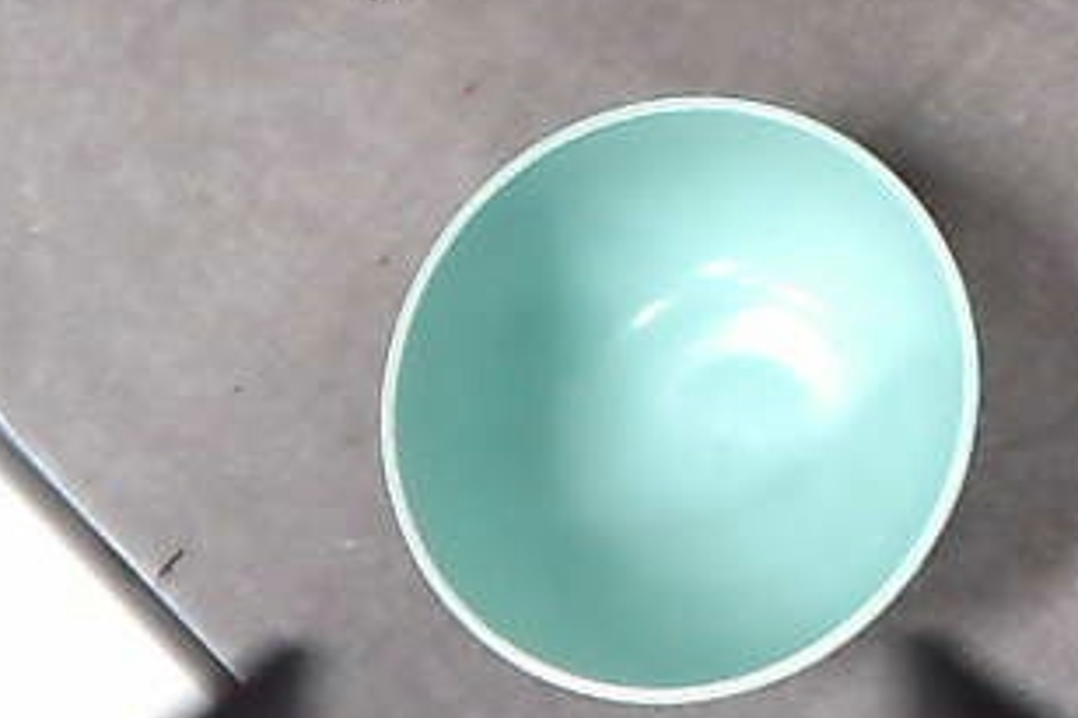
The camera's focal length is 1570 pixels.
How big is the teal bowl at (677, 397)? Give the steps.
True size ~ 11.9 cm
Edge pixels: (679, 99), (679, 702)
Size in pixels = 702 - 99 = 603 px
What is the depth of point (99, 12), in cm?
44.9
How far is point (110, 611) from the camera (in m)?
0.391
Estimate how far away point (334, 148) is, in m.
0.410
